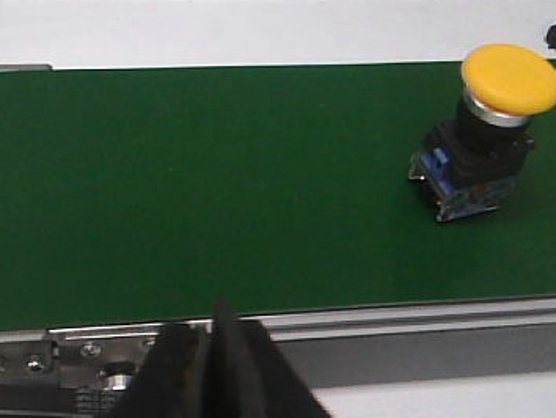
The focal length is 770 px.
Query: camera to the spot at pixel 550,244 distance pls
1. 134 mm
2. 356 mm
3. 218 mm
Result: 2
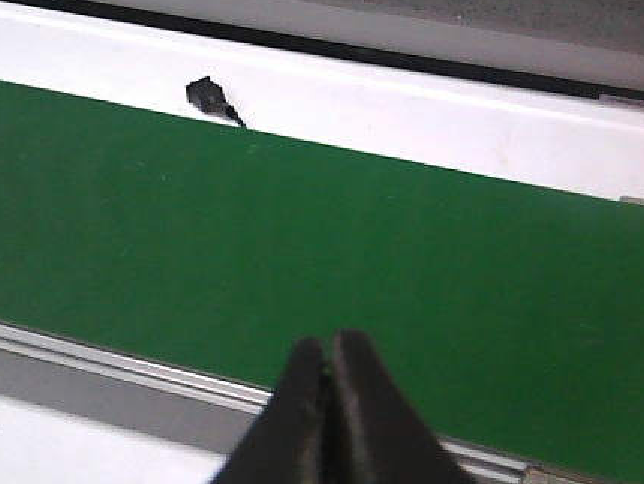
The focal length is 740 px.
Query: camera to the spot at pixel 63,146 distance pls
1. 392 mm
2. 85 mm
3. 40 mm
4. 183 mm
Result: 1
